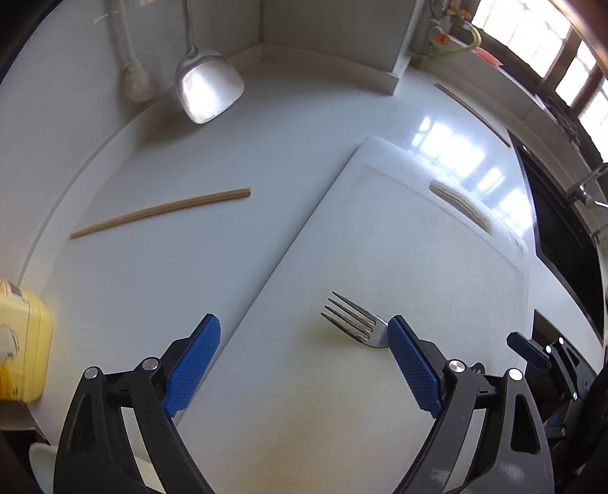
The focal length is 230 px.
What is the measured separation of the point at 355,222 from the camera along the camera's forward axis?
0.631ft

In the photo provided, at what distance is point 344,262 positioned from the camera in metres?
0.177

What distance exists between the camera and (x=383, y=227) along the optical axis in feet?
0.634

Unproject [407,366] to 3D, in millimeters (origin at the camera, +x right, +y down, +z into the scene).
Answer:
(44, 48, 85)

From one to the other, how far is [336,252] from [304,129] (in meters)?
0.166

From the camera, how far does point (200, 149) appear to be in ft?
0.746

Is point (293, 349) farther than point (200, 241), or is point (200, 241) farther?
point (200, 241)

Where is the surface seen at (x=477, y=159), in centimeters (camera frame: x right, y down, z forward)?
(28.0, -15.4, 27.7)

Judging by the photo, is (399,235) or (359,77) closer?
(399,235)

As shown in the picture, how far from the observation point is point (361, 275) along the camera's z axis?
0.573ft

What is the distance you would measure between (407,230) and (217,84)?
0.891 ft

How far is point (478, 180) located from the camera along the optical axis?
0.255 m

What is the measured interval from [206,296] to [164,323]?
44 millimetres

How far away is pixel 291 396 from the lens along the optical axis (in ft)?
0.449

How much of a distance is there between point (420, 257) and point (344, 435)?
0.157 m

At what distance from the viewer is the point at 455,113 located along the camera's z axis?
33.5 cm

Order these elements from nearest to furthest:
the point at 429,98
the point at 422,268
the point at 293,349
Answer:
the point at 293,349, the point at 422,268, the point at 429,98

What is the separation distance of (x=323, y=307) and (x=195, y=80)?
271 millimetres

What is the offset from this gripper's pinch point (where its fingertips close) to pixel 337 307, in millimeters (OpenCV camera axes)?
(24, 4, 33)

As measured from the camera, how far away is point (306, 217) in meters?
0.200

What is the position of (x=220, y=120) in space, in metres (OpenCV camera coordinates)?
(-0.107, -0.171, 0.249)

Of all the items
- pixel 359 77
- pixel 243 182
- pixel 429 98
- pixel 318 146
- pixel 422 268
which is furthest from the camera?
pixel 429 98

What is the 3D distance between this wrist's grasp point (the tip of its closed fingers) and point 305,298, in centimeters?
3.4

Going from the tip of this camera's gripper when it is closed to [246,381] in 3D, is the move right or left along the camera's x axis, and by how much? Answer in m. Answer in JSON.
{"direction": "left", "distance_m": 0.039}

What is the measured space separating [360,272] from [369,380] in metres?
0.082

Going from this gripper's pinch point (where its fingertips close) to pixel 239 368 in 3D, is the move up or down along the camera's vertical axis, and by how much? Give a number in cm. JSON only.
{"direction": "down", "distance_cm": 4.3}
